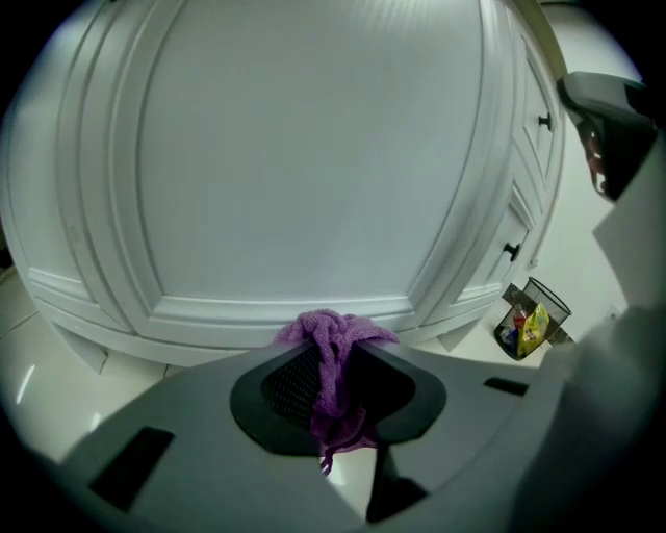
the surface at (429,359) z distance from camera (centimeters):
6.0
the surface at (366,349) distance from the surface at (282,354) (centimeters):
4.5
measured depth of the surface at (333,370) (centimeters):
8.8
